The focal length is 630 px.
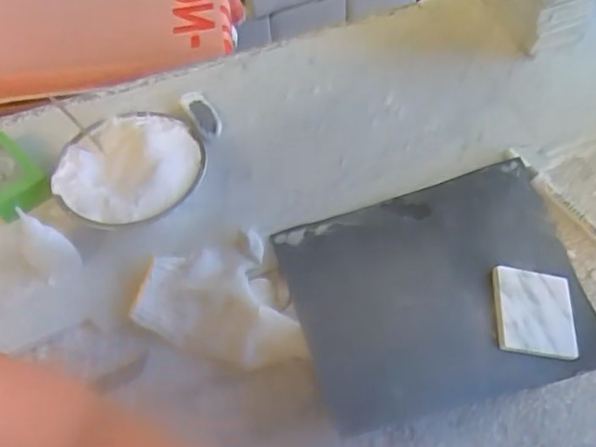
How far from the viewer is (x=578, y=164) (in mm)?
676

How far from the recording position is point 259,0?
159.0 centimetres

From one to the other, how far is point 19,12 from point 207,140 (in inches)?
24.06

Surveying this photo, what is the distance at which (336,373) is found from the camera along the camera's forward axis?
54.6 cm

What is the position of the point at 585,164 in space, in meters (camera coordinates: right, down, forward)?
(0.316, -0.065, 0.673)

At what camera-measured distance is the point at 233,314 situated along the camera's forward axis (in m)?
0.576

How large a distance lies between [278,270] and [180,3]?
69.0 centimetres

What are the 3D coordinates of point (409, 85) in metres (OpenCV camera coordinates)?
(0.136, -0.167, 0.756)

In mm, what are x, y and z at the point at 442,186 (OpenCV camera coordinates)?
(152, -39, 654)

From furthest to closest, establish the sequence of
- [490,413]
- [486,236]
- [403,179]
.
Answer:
[403,179]
[486,236]
[490,413]

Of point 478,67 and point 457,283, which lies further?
point 478,67

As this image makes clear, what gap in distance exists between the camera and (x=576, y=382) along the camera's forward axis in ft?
1.783

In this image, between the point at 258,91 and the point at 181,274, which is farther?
the point at 258,91

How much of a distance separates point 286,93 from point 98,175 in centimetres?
23.3

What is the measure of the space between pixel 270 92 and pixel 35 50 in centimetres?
51.3

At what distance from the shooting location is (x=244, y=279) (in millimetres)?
604

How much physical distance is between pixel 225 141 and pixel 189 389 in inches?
11.35

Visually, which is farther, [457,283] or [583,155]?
[583,155]

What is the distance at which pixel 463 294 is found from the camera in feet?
1.838

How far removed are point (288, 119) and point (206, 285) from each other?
233mm

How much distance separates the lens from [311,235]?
2.090 ft

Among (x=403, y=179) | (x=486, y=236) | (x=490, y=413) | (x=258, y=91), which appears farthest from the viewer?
(x=258, y=91)

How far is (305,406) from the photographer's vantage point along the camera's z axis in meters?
0.542
